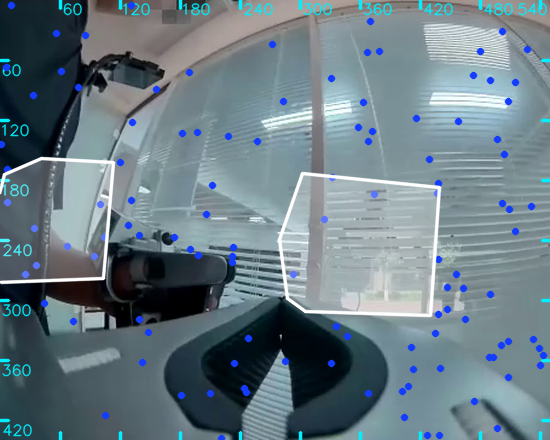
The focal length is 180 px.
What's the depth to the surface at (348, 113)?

Approximately 0.458 meters.

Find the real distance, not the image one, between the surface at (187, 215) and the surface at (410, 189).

Approximately 0.704 meters.

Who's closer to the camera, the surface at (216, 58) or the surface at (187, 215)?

The surface at (187, 215).

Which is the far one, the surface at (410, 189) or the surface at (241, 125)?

The surface at (241, 125).

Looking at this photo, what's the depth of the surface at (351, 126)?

Approximately 0.446 meters.

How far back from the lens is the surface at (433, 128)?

Approximately 0.342 meters.

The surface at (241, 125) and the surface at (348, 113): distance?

Approximately 0.404 meters.

